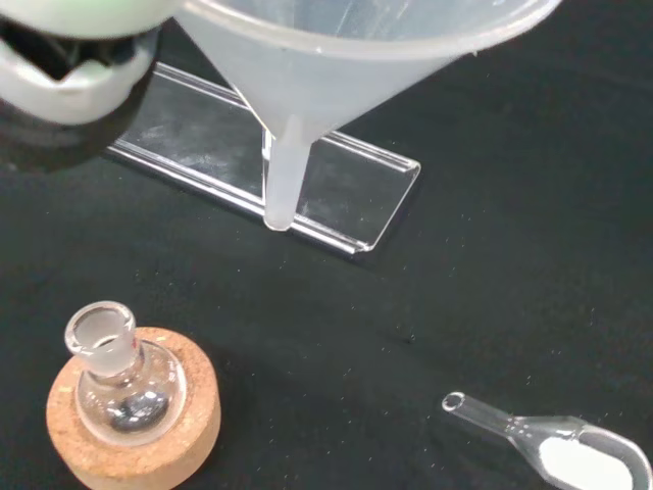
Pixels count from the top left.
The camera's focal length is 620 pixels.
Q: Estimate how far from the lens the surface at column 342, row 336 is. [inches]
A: approx. 14.4 in
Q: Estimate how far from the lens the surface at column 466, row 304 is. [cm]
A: approx. 38.8 cm
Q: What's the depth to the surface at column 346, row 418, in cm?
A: approx. 33.4 cm
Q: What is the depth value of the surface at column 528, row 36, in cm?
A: approx. 59.6 cm
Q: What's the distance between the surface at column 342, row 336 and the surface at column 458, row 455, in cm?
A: approx. 9.1 cm
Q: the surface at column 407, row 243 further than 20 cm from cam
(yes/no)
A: yes
